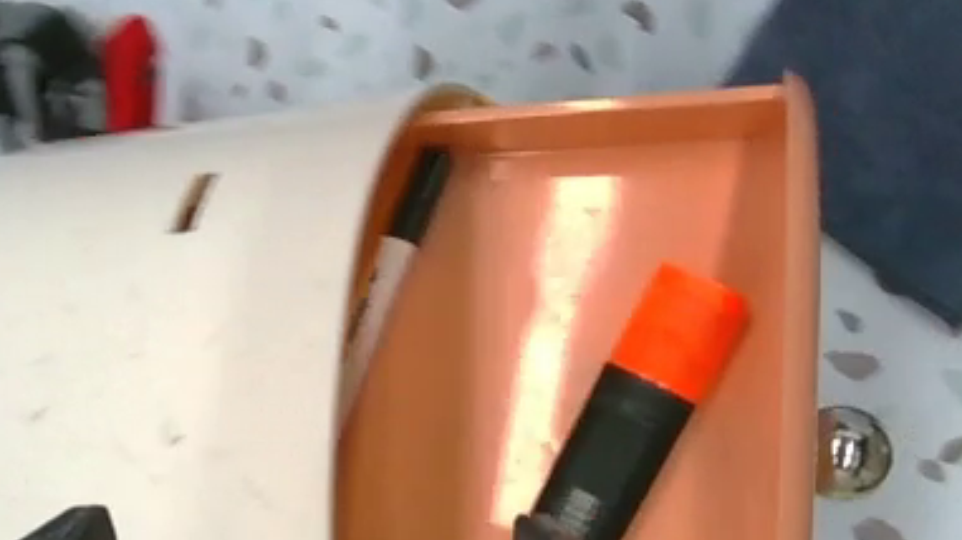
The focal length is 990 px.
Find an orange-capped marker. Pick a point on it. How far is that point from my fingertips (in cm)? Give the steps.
Where the fingertips would meet: pixel (310, 529), depth ≈ 14.8 cm
Orange-capped marker: pixel (670, 357), depth ≈ 26.4 cm
Ahead = object depth − fingertip depth = 26.4 − 14.8 = 11.6 cm
Right of the fingertips ≈ 9.0 cm
Down from the fingertips ≈ -2.7 cm
Total distance = √(ahead² + right² + down²) = √(11.6² + 9.0² + (-2.7)²) = 14.9 cm
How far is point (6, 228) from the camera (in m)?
0.308
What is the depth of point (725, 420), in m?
0.265
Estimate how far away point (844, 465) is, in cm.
23.0
